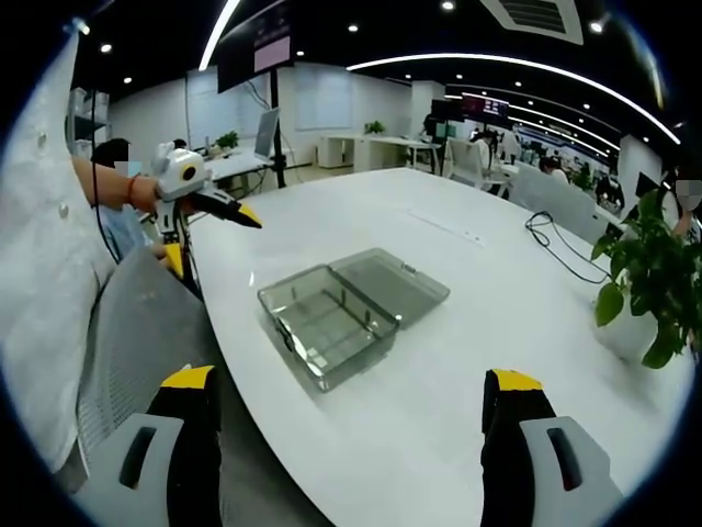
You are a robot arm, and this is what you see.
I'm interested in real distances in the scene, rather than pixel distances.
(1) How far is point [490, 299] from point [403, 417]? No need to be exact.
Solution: 10 in
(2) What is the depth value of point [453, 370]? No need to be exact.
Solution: 10 in
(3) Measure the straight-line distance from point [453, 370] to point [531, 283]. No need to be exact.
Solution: 12 in
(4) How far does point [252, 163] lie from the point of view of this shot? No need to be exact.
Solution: 35 in
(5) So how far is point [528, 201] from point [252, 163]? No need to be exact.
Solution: 51 in
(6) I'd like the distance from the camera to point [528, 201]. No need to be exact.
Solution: 33 in
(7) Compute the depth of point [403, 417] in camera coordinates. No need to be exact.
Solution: 8 in
